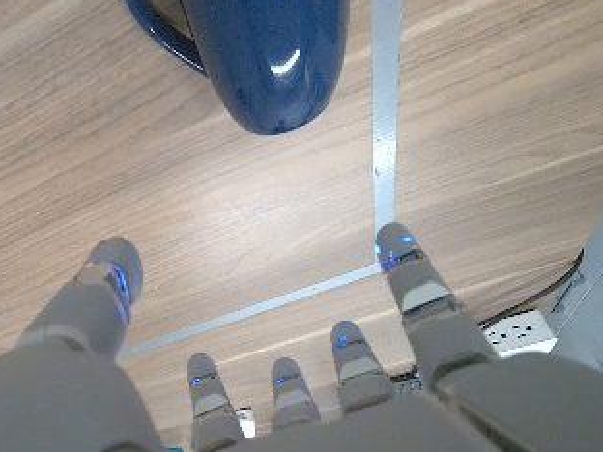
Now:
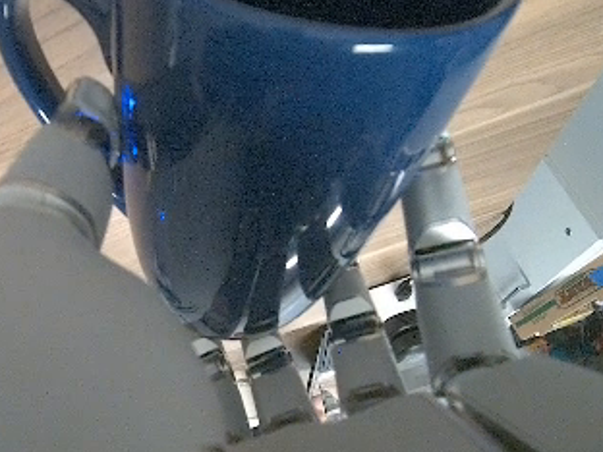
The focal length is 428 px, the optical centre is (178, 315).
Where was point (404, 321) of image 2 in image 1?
hidden
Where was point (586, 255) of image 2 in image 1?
out of view
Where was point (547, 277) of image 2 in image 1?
out of view
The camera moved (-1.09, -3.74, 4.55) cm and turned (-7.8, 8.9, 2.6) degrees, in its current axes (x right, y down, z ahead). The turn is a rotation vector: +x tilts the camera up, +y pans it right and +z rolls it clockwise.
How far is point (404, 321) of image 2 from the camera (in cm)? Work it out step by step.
Same point in image 1: hidden, so can't triangulate
Depth ≈ 60.9 cm
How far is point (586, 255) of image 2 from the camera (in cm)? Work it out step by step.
Same point in image 1: out of view, so can't triangulate
Depth ≈ 138.1 cm
